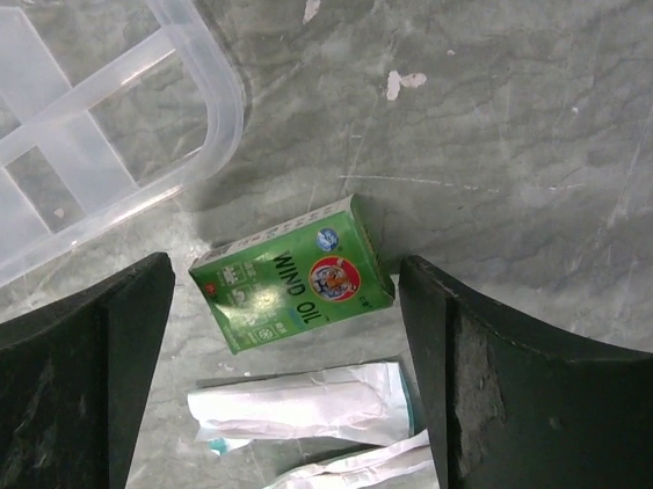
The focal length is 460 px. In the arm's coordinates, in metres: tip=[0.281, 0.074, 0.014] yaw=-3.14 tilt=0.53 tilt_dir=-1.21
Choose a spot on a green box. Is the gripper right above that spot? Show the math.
Green box: pixel (309, 274)
Spot straight below the gripper: (293, 259)
Offset right in the picture ≈ 0.008 m
Offset up in the picture ≈ 0.004 m
Picture right, in the arm's axes = (cos(yaw), sin(yaw)) = (cos(-3.14), sin(-3.14)) = (-1.000, -0.002)
Picture up, in the arm's axes = (-sin(yaw), cos(yaw)) = (0.002, -1.000)
Move = offset right · picture right + offset up · picture up = 0.008 · (-1.000, -0.002) + 0.004 · (0.002, -1.000) = (-0.008, -0.004) m
New position = tip + move = (0.281, 0.074) + (-0.008, -0.004) = (0.273, 0.070) m
Distance to move = √((-0.008)² + (-0.004)²) = 0.009 m
Lined up (within 0.02 m)? 0.009 < 0.02, so yes
